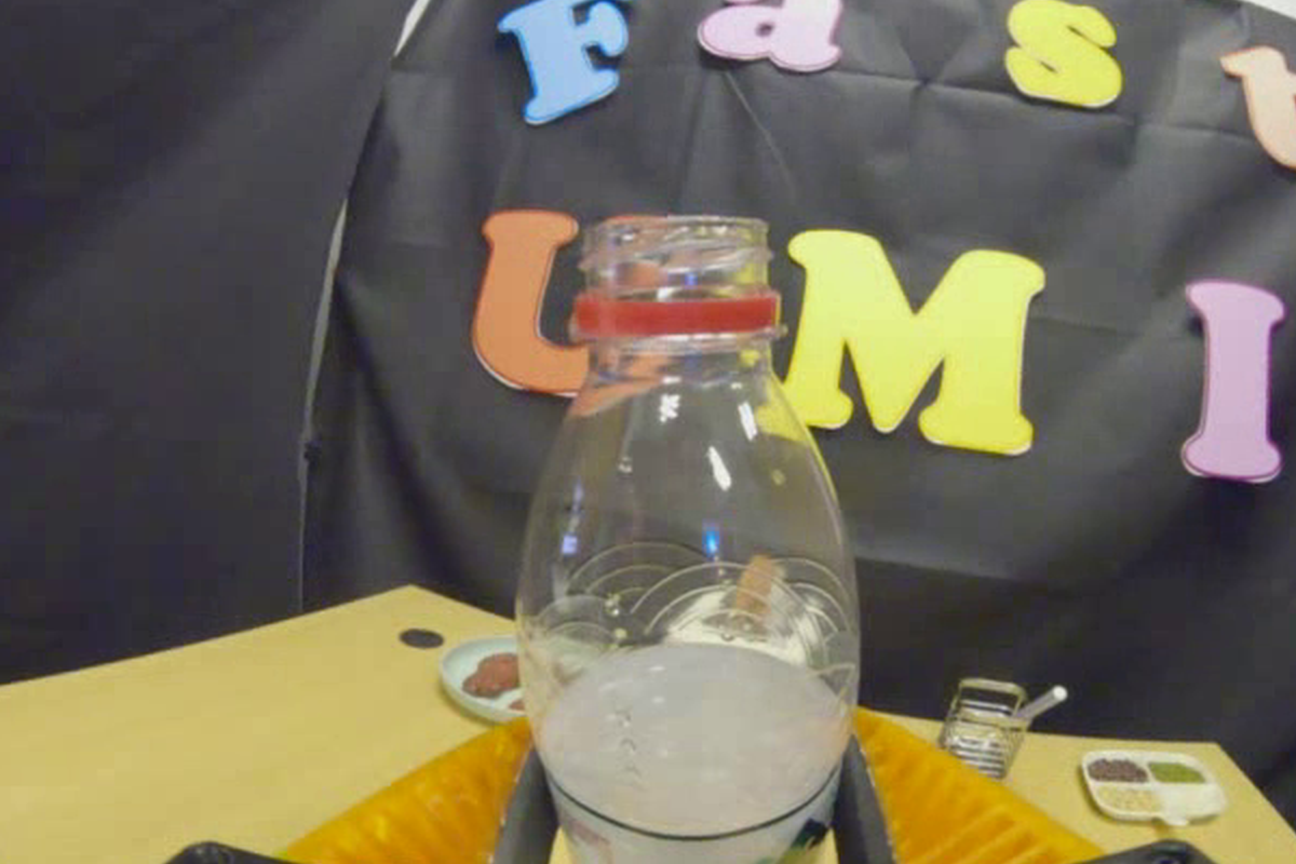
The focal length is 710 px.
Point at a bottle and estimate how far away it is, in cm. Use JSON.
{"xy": [681, 603], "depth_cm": 9.5}
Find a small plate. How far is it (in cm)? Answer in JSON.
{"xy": [469, 653], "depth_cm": 73.7}
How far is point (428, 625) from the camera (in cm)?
83.6
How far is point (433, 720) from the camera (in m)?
0.61
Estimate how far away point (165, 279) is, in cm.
87.5
